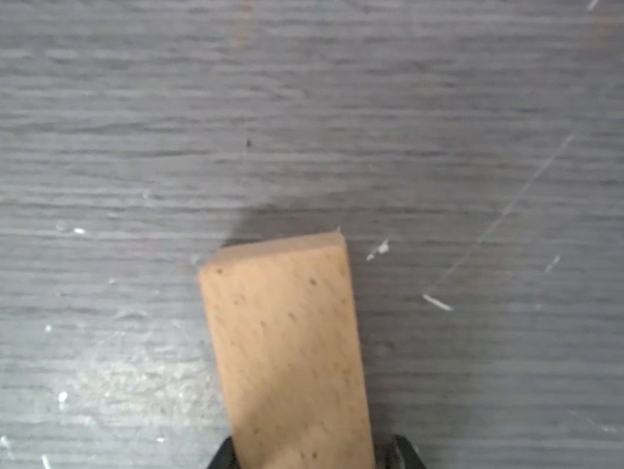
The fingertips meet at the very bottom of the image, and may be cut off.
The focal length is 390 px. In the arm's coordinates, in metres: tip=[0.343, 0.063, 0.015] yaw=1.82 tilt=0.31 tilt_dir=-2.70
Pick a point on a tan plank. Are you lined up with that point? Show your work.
Tan plank: pixel (285, 337)
Spot straight below the gripper: (327, 454)
Gap right in the picture ≈ -0.008 m
Gap up in the picture ≈ 0.034 m
Picture right, in the arm's axes = (cos(yaw), sin(yaw)) = (cos(1.82), sin(1.82)) = (-0.247, 0.969)
Picture up, in the arm's axes = (-sin(yaw), cos(yaw)) = (-0.969, -0.247)
Move = gap right × picture right + gap up × picture up = -0.008 × (-0.247, 0.969) + 0.034 × (-0.969, -0.247) = (-0.031, -0.016) m
Target = tip + move = (0.343, 0.063) + (-0.031, -0.016) = (0.312, 0.047) m
Length of the move = √((-0.031)² + (-0.016)²) = 0.035 m
Lined up (within 0.02 m)? 0.035 ≥ 0.02, so no
